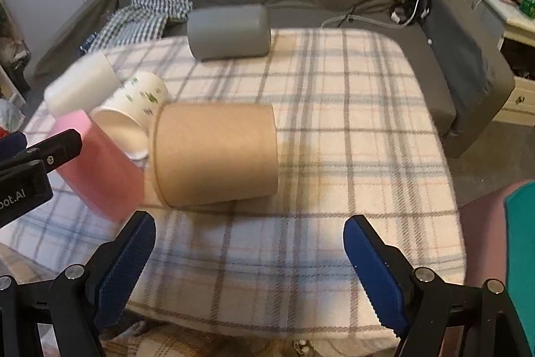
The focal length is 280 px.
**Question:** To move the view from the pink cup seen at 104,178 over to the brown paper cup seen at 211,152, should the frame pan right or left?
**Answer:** right

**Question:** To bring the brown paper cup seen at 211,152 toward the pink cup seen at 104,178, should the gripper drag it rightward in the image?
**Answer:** no

